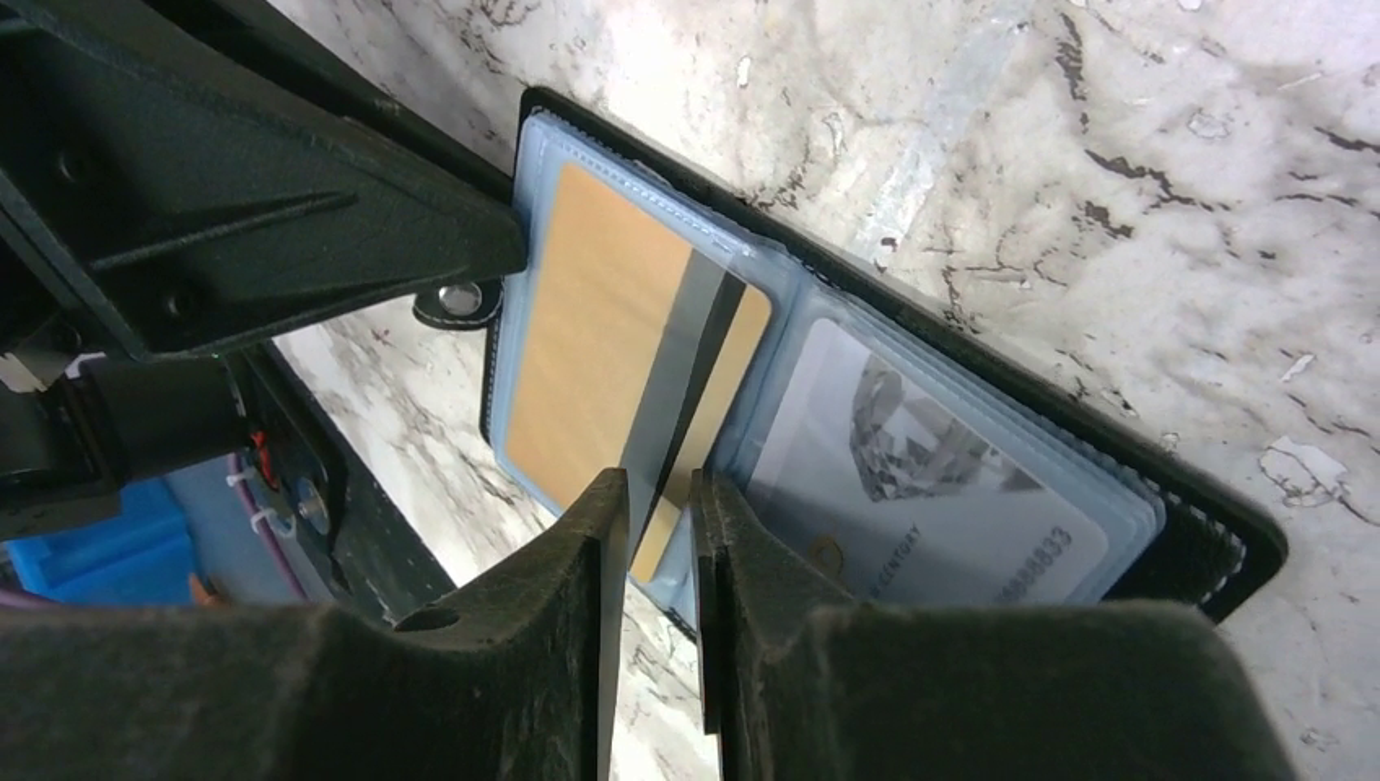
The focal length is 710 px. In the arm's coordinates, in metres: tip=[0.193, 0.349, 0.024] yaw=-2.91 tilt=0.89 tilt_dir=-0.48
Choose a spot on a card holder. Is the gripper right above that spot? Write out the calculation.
Card holder: pixel (1209, 549)
Going straight down, the gripper lands at: (671, 477)
Offset right in the picture ≈ 0.092 m
Offset up in the picture ≈ 0.018 m (measured parallel to the ground, though from here the point appears below the landing spot)
Picture right, in the arm's axes = (cos(yaw), sin(yaw)) = (cos(-2.91), sin(-2.91)) = (-0.973, -0.230)
Picture up, in the arm's axes = (-sin(yaw), cos(yaw)) = (0.230, -0.973)
Move = offset right * picture right + offset up * picture up = 0.092 * (-0.973, -0.230) + 0.018 * (0.230, -0.973) = (-0.085, -0.039) m
Target = tip + move = (0.193, 0.349) + (-0.085, -0.039) = (0.108, 0.310) m
Length of the move = sqrt((-0.085)^2 + (-0.039)^2) = 0.094 m
Lined up (within 0.02 m)? 0.094 >= 0.02, so no
